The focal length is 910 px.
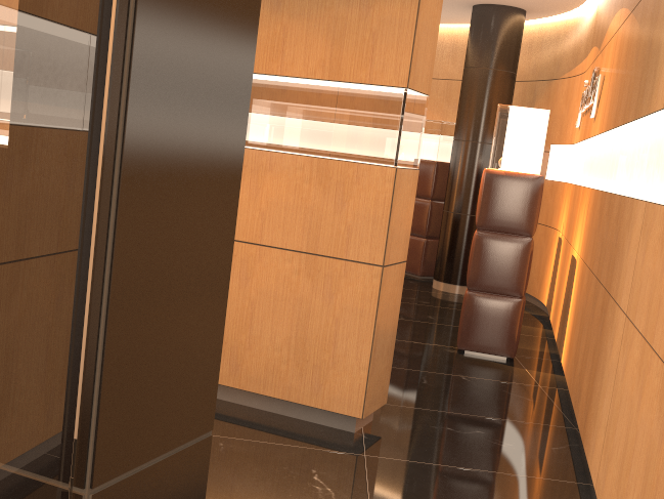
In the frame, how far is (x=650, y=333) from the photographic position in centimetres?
343

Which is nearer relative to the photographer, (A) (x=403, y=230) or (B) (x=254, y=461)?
(B) (x=254, y=461)

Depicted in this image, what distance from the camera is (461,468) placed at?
4564mm

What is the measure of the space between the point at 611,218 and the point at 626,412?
1825 mm

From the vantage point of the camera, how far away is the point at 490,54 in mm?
10386

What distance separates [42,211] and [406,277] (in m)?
10.5

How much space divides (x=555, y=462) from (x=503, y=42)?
6.55 m

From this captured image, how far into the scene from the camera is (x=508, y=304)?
284 inches

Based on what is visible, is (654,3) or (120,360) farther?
(654,3)

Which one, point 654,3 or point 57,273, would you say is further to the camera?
point 654,3

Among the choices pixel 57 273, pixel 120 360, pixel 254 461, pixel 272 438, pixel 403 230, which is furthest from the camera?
pixel 403 230

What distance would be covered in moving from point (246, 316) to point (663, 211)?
7.78 feet

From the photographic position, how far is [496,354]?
23.8 feet

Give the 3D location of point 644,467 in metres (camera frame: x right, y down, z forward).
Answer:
(1.08, 0.75, 3.13)

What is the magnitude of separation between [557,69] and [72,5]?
10.0 m

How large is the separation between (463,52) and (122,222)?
11328 mm

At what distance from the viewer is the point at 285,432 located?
15.6 ft

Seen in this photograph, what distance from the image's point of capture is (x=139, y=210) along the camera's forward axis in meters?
1.41

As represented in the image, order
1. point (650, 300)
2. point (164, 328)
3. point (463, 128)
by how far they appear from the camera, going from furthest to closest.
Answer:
point (463, 128) > point (650, 300) > point (164, 328)

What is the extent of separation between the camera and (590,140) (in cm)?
758

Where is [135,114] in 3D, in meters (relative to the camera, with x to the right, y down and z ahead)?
(-0.30, -0.20, 1.36)

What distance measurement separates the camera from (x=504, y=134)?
715cm

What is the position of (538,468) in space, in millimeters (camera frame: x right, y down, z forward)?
(1077, 1142, 4723)
